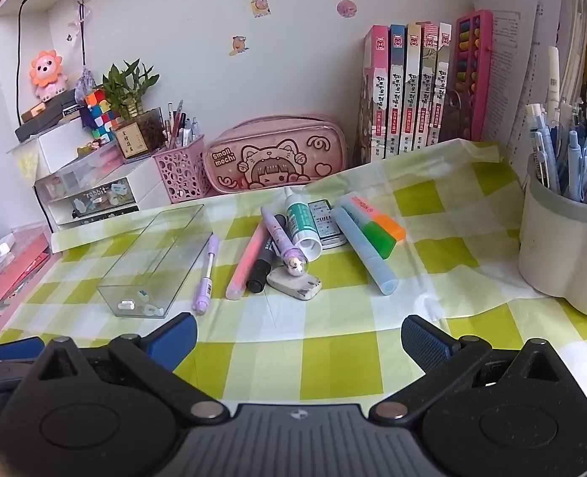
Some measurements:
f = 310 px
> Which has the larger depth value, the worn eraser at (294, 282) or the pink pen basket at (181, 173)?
The pink pen basket
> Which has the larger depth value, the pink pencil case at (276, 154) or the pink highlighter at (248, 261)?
The pink pencil case
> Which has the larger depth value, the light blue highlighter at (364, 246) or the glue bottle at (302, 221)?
The glue bottle
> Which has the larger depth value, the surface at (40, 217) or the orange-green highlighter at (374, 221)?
The surface at (40, 217)
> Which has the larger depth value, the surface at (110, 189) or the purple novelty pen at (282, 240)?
The surface at (110, 189)
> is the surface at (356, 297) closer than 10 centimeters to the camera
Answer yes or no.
No
